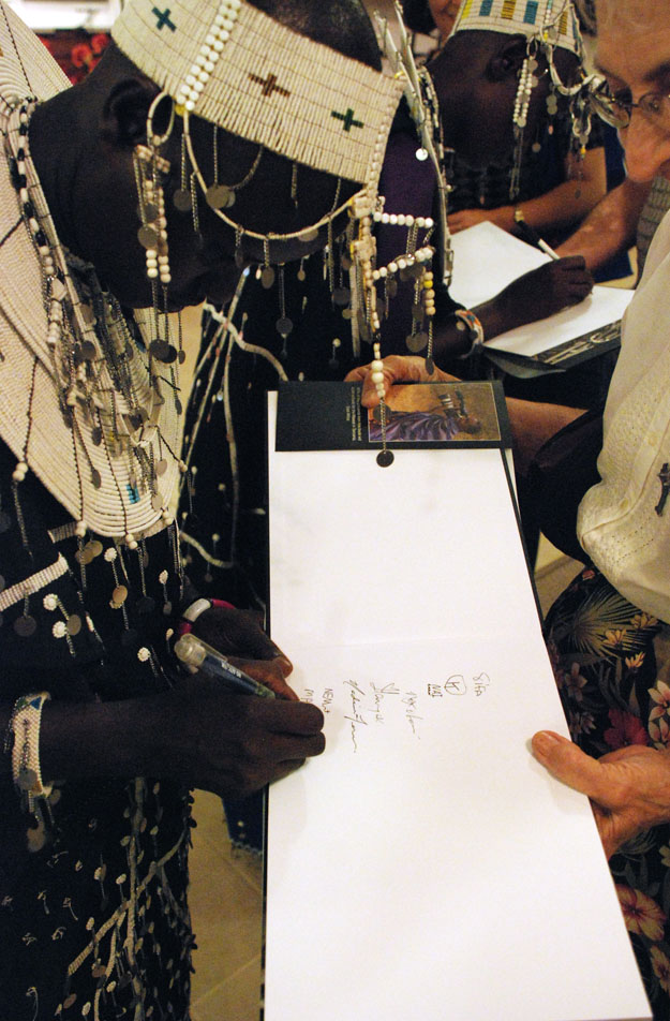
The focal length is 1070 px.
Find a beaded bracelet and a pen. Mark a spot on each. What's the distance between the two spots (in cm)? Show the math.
Beaded bracelet: pixel (27, 746), depth ≈ 61.8 cm
Pen: pixel (217, 666), depth ≈ 65.1 cm
Offset across the image ≈ 11.4 cm
Depth offset = 65.1 - 61.8 = 3.3 cm
Straight-line distance = √(offset across the image² + depth offset²) = √(11.4² + 3.3²) = 11.9 cm
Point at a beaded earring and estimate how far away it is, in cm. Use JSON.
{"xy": [153, 195], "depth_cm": 58.3}
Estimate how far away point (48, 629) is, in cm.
60.2
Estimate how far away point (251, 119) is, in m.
0.56
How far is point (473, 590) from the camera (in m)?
0.71
